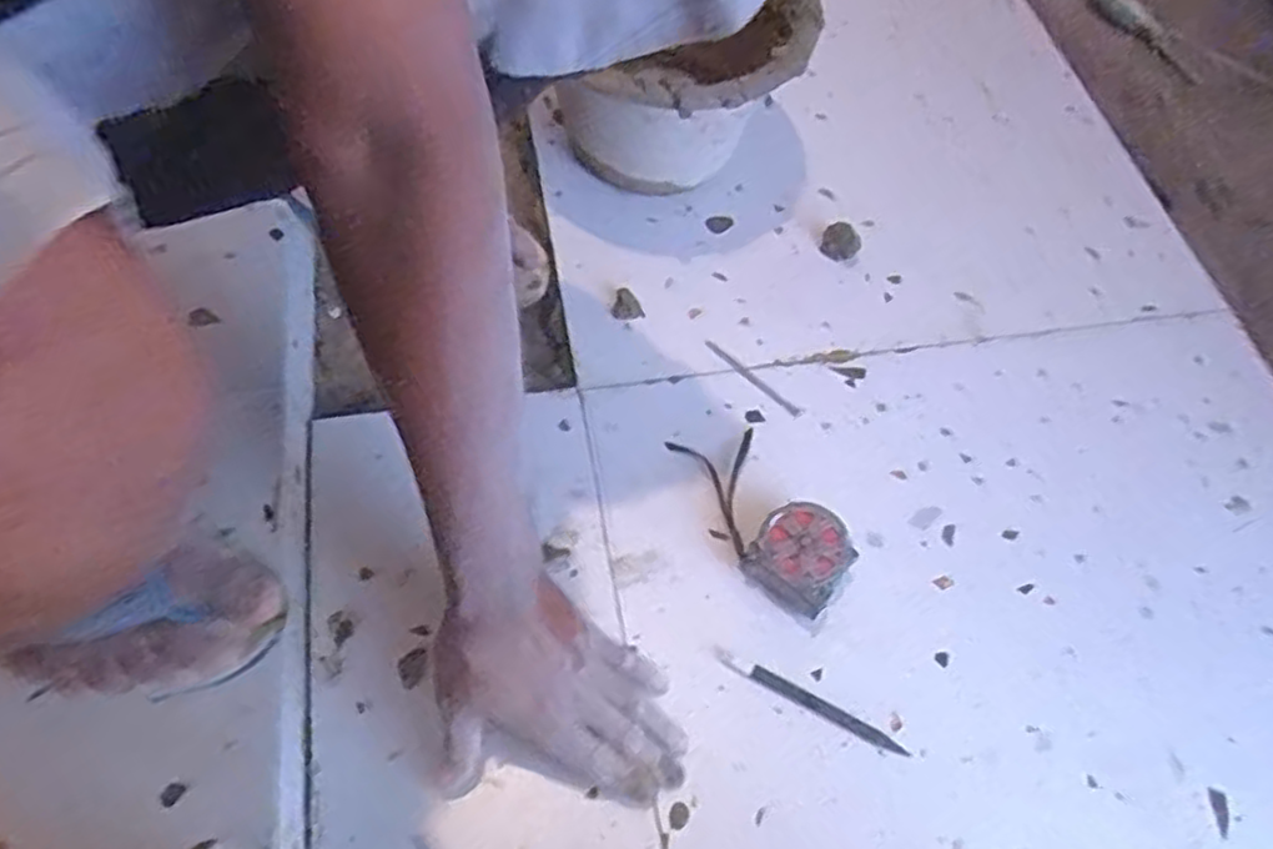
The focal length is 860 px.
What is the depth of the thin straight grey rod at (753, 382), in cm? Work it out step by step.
Opposite edges: (705, 341), (799, 415)
Physical size across the line of sight: about 9.8 cm
Apparent size = sqrt((799 - 705)^2 + (415 - 341)^2) = 120 px
Distance from the camera = focal length * physical size / apparent size = 860 * 9.8 / 120 = 70.2 cm
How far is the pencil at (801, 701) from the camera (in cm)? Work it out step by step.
Opposite edges: (714, 651), (911, 755)
Physical size across the line of sight: about 14.8 cm
Apparent size = sqrt((911 - 714)^2 + (755 - 651)^2) = 223 px
Distance from the camera = focal length * physical size / apparent size = 860 * 14.8 / 223 = 57.1 cm
